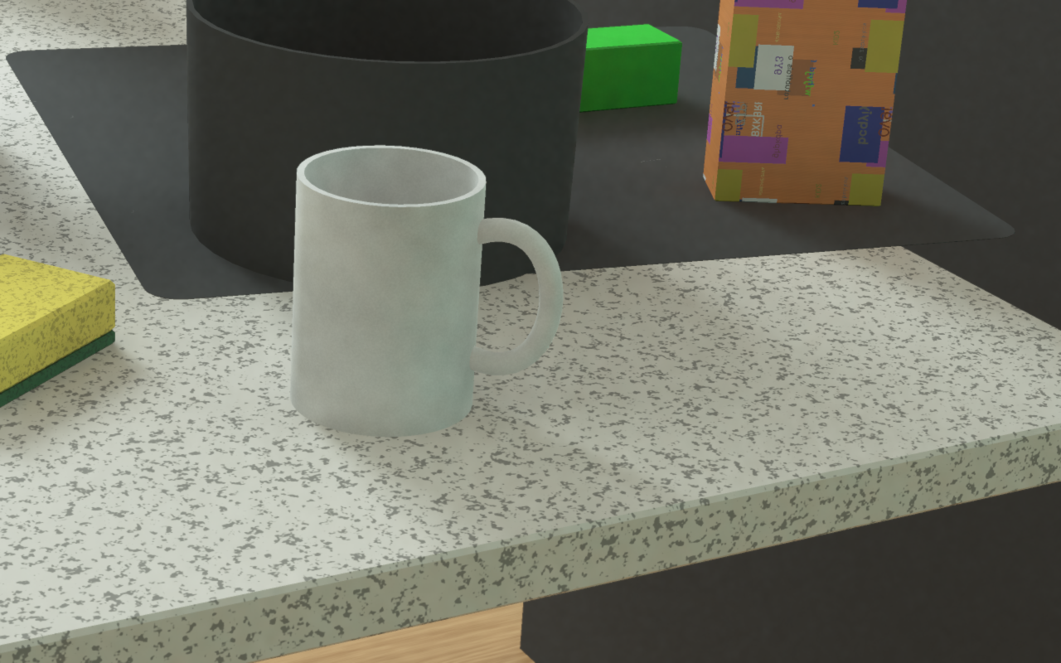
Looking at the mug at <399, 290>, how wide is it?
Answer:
approximately 4.4 inches
